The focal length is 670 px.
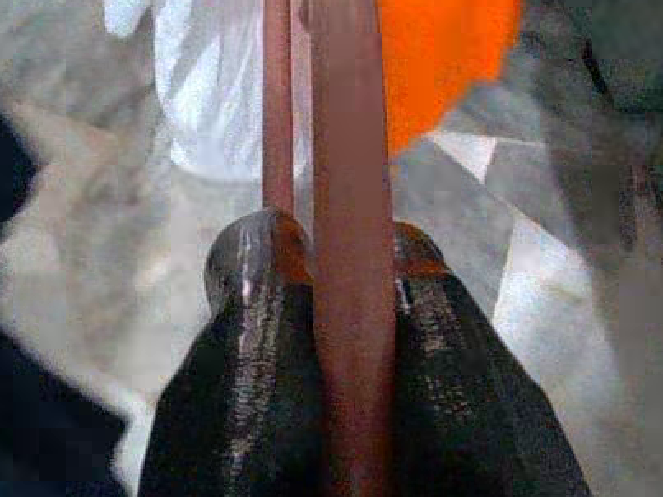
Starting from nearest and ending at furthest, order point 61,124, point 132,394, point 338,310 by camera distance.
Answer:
point 338,310 < point 132,394 < point 61,124

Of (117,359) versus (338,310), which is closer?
(338,310)

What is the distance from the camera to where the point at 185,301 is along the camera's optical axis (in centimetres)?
83.2

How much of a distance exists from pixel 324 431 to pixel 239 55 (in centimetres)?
72.1

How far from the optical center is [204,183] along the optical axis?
924 mm

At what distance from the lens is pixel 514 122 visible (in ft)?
3.431

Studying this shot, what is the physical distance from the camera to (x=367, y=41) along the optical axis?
8.2cm

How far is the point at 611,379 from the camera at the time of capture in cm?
84.8

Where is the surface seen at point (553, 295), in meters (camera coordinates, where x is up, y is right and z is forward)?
(-0.061, 0.285, 0.894)

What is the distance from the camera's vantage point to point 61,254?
2.766ft

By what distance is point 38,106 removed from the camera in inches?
38.60

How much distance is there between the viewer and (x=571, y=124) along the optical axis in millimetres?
1053

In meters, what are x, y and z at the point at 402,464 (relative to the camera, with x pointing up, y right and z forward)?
(-0.020, 0.006, 0.063)

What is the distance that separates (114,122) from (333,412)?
982 millimetres

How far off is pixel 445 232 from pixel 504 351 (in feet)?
2.844

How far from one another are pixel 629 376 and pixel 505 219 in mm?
250

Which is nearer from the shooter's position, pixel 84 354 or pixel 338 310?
pixel 338 310

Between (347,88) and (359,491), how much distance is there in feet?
0.144

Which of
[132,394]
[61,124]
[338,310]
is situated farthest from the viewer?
[61,124]

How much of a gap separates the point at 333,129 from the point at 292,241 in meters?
0.016

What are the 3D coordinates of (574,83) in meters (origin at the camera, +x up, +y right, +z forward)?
(0.266, 0.388, 1.104)

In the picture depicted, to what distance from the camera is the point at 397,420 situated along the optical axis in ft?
0.212
